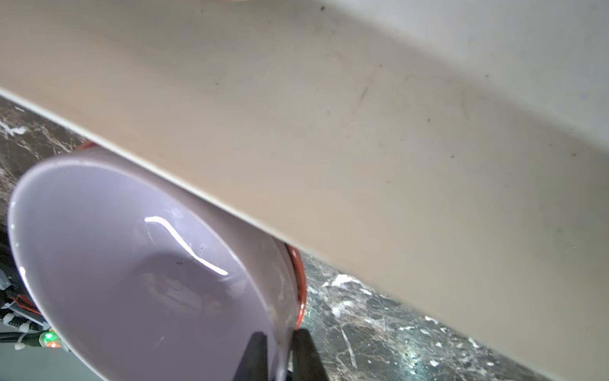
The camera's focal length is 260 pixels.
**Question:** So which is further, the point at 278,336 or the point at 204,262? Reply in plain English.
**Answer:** Between the point at 278,336 and the point at 204,262, the greater distance from the camera belongs to the point at 204,262.

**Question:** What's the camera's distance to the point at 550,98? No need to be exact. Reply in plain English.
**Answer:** The depth of the point at 550,98 is 0.11 m.

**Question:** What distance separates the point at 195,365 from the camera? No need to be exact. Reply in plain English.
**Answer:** The depth of the point at 195,365 is 0.12 m.

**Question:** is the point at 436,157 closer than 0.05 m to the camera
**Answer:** No.

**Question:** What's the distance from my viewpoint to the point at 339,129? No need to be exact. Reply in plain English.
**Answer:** The distance from the camera to the point at 339,129 is 0.13 m.

